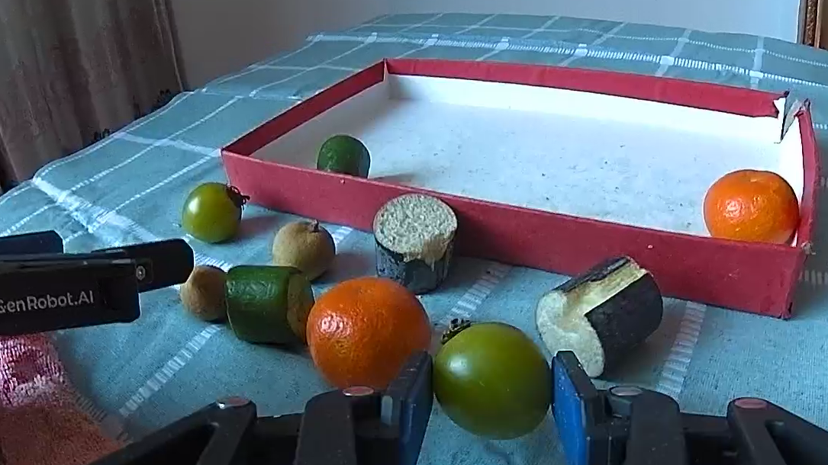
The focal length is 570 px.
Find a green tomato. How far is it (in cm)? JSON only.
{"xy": [490, 372], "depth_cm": 12.8}
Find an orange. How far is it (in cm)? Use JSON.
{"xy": [367, 324], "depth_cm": 18.4}
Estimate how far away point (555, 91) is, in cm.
40.3
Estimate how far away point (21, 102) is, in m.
0.668
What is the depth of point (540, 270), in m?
0.254
